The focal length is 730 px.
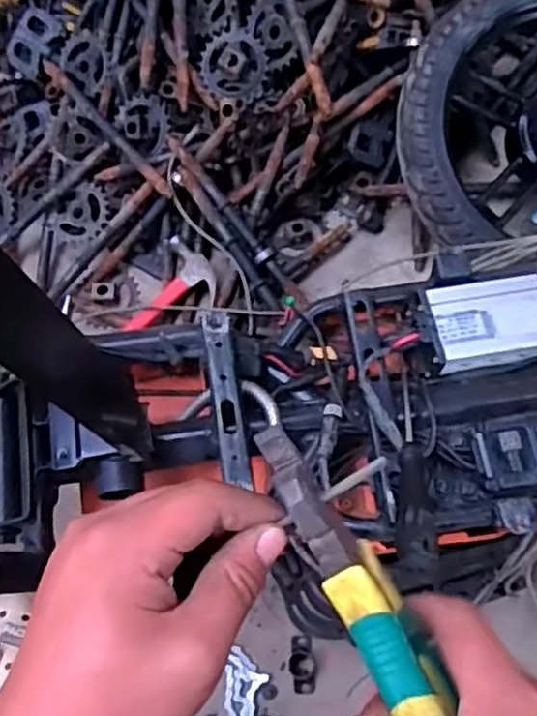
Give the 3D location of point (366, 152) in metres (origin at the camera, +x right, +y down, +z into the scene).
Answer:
(0.126, -0.266, 0.995)

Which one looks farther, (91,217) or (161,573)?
(91,217)

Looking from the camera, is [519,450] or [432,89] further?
[432,89]

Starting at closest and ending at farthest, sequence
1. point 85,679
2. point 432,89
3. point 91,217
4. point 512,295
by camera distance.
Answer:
point 85,679 → point 512,295 → point 432,89 → point 91,217

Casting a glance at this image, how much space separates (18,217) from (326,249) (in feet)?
1.394

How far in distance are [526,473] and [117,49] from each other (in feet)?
2.594

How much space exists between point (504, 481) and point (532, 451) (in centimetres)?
3.2

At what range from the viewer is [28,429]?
0.578 meters

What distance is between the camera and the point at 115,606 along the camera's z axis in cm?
24.8

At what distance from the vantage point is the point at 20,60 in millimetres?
1051

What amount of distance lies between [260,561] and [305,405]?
34.3 cm

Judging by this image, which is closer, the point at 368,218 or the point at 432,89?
the point at 432,89

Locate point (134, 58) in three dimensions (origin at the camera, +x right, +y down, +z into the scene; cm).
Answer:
(-18.4, -40.4, 102.0)

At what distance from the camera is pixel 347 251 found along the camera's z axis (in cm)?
100.1

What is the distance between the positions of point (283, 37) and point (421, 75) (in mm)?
198

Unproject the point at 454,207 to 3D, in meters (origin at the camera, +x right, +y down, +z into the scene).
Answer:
(0.209, -0.169, 0.868)

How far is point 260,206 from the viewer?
3.173ft

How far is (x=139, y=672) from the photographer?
0.242 meters

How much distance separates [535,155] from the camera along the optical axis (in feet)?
3.028

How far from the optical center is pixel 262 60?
98.5 centimetres

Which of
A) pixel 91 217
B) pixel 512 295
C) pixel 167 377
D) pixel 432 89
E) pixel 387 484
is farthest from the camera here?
pixel 91 217

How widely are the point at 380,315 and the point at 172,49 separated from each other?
51.1 cm

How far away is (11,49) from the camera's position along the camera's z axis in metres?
1.054
